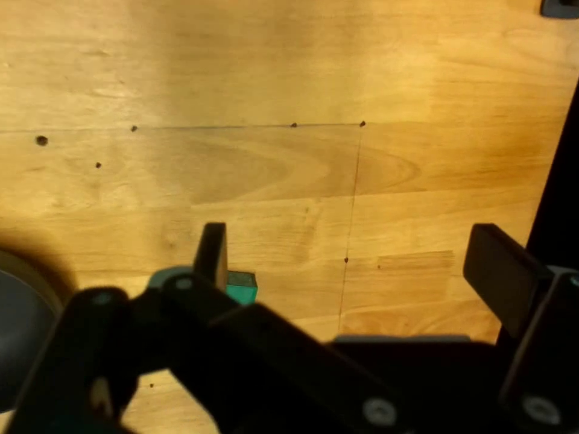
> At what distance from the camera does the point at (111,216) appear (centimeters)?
~40.7 centimetres
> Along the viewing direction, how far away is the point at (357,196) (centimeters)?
~45.4 centimetres
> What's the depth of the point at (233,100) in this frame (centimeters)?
~39.2 centimetres
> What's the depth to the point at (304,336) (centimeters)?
~8.9 centimetres
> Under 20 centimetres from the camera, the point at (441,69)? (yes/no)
No
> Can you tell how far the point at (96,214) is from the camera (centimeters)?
~40.2 centimetres
